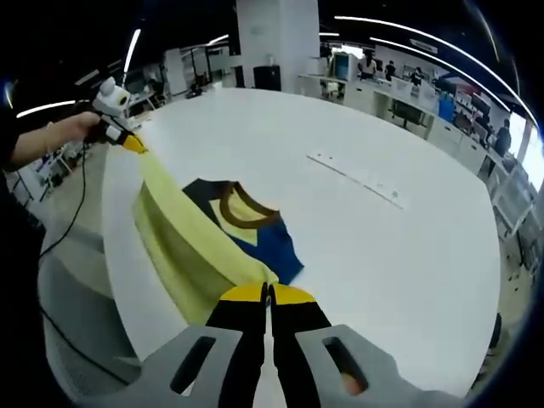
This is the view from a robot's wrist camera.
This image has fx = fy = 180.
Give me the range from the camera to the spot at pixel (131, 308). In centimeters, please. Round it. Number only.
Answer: 21
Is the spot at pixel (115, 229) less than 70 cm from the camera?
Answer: Yes
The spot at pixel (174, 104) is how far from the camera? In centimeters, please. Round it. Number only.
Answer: 126
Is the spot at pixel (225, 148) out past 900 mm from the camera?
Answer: No
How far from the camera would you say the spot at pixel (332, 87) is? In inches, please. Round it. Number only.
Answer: 115
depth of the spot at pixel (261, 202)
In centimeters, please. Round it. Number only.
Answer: 36
